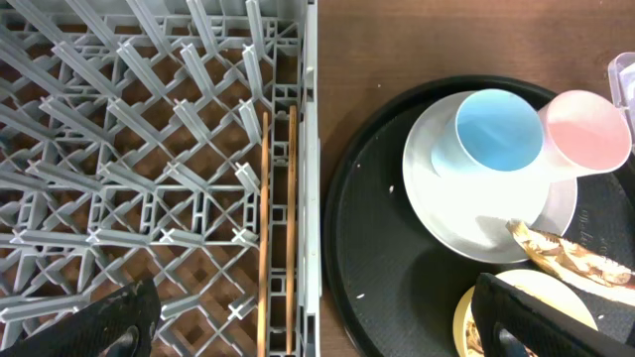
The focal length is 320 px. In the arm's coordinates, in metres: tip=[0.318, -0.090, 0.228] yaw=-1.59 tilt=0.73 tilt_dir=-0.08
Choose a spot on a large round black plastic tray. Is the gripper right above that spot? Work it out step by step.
Large round black plastic tray: at (400, 281)
Spot straight below the gripper: (306, 280)
Error right in the image ≈ 0.096 m
Error up in the image ≈ -0.004 m
Image right, in the arm's axes = (cos(yaw), sin(yaw)) = (cos(-1.59), sin(-1.59)) = (-0.019, -1.000)
Image up, in the arm's axes = (-sin(yaw), cos(yaw)) = (1.000, -0.019)
Move = error right × image right + error up × image up = 0.096 × (-0.019, -1.000) + (-0.004) × (1.000, -0.019) = (-0.006, -0.096) m
Target = tip + move = (0.318, -0.090) + (-0.006, -0.096) = (0.312, -0.186) m
Length of the move = √((-0.006)² + (-0.096)²) = 0.096 m
Lined up (within 0.02 m)? 0.096 ≥ 0.02, so no
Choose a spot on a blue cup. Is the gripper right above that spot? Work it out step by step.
Blue cup: at (488, 145)
Spot straight below the gripper: (306, 280)
Error right in the image ≈ 0.174 m
Error up in the image ≈ 0.122 m
Image right, in the arm's axes = (cos(yaw), sin(yaw)) = (cos(-1.59), sin(-1.59)) = (-0.019, -1.000)
Image up, in the arm's axes = (-sin(yaw), cos(yaw)) = (1.000, -0.019)
Move = error right × image right + error up × image up = 0.174 × (-0.019, -1.000) + 0.122 × (1.000, -0.019) = (0.119, -0.176) m
Target = tip + move = (0.318, -0.090) + (0.119, -0.176) = (0.437, -0.266) m
Length of the move = √(0.119² + (-0.176)²) = 0.212 m
Lined up (within 0.02 m)? 0.212 ≥ 0.02, so no
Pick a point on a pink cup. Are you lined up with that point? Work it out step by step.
Pink cup: at (587, 133)
Spot straight below the gripper: (306, 280)
Error right in the image ≈ 0.246 m
Error up in the image ≈ 0.123 m
Image right, in the arm's axes = (cos(yaw), sin(yaw)) = (cos(-1.59), sin(-1.59)) = (-0.019, -1.000)
Image up, in the arm's axes = (-sin(yaw), cos(yaw)) = (1.000, -0.019)
Move = error right × image right + error up × image up = 0.246 × (-0.019, -1.000) + 0.123 × (1.000, -0.019) = (0.118, -0.248) m
Target = tip + move = (0.318, -0.090) + (0.118, -0.248) = (0.436, -0.338) m
Length of the move = √(0.118² + (-0.248)²) = 0.275 m
Lined up (within 0.02 m)? 0.275 ≥ 0.02, so no
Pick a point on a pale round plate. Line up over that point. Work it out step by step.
Pale round plate: at (463, 208)
Spot straight below the gripper: (306, 280)
Error right in the image ≈ 0.169 m
Error up in the image ≈ 0.070 m
Image right, in the arm's axes = (cos(yaw), sin(yaw)) = (cos(-1.59), sin(-1.59)) = (-0.019, -1.000)
Image up, in the arm's axes = (-sin(yaw), cos(yaw)) = (1.000, -0.019)
Move = error right × image right + error up × image up = 0.169 × (-0.019, -1.000) + 0.070 × (1.000, -0.019) = (0.067, -0.170) m
Target = tip + move = (0.318, -0.090) + (0.067, -0.170) = (0.385, -0.260) m
Length of the move = √(0.067² + (-0.170)²) = 0.183 m
Lined up before moving (within 0.02 m)? 0.183 ≥ 0.02, so no
